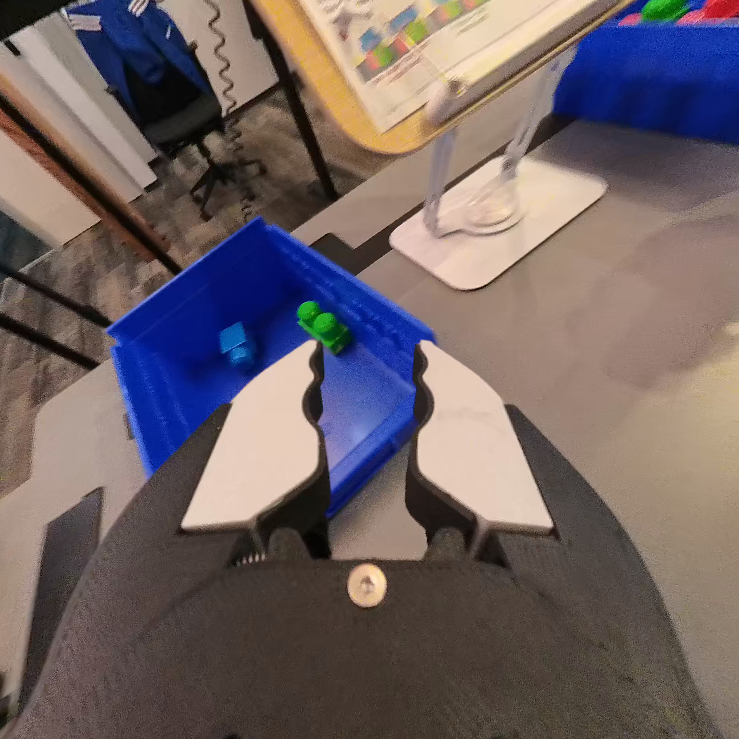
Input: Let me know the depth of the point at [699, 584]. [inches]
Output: 7.3 inches.
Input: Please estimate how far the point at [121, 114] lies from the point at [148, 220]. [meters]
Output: 1.175 meters.
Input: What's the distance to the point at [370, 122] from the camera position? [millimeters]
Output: 228 millimeters.
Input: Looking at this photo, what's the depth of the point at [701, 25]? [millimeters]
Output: 302 millimeters.
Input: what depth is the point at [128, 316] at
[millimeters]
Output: 336 millimeters.
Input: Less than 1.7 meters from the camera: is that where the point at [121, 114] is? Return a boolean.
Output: False
